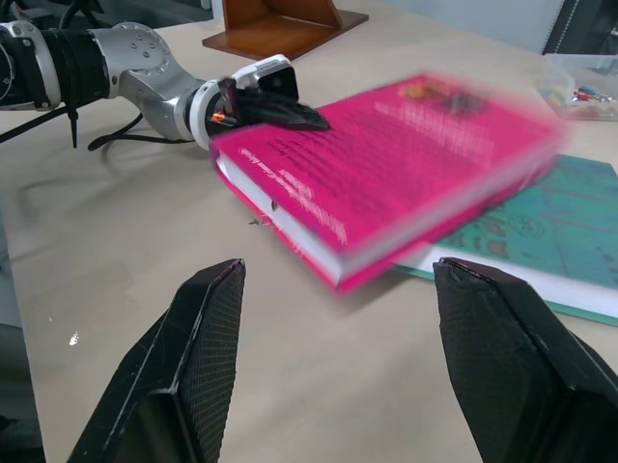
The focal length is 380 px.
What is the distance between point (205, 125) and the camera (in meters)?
0.335

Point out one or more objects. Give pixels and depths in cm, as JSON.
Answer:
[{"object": "pink book", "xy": [414, 163], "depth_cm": 26.8}]

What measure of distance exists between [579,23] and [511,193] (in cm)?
65.5

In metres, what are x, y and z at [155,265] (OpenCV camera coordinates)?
(-0.115, 0.027, 0.294)

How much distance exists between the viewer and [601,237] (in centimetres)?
27.4

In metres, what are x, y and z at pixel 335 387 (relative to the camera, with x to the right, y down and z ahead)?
(0.018, 0.092, 0.222)

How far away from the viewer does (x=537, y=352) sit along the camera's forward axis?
6.1 cm

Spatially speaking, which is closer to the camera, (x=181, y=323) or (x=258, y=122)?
(x=181, y=323)

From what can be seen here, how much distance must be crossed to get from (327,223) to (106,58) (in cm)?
26.1

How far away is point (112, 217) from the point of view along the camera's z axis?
33.3 cm

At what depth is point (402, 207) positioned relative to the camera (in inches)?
9.18

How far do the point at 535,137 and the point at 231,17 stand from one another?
588 mm

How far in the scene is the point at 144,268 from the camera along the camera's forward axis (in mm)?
291

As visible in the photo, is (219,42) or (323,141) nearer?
(323,141)

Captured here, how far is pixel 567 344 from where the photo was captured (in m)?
0.061

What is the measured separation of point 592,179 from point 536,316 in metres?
0.336

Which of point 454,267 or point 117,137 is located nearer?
point 454,267

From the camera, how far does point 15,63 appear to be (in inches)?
11.60
